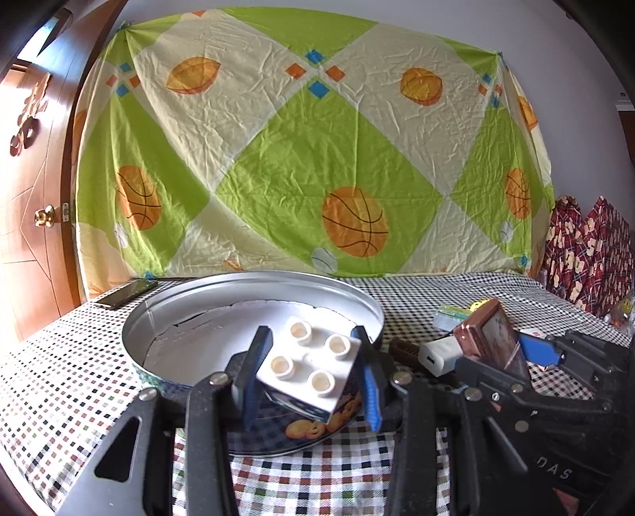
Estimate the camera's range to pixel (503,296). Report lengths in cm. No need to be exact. 43 cm
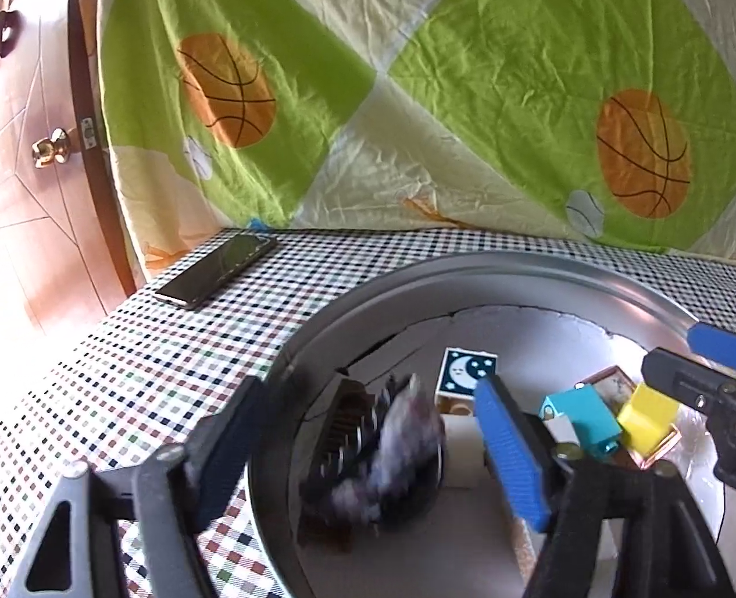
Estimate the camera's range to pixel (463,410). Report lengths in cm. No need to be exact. 18 cm
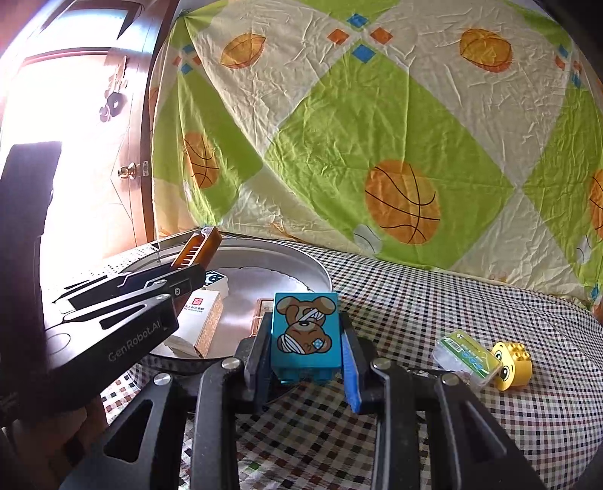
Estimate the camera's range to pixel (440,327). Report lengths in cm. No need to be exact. 27 cm
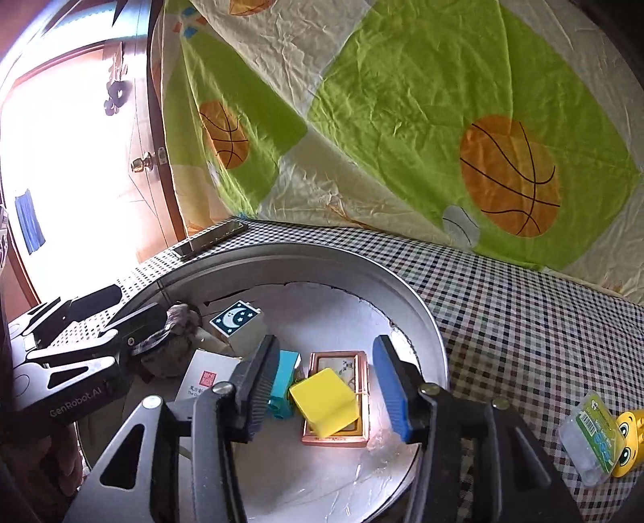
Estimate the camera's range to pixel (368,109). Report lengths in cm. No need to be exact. 28 cm
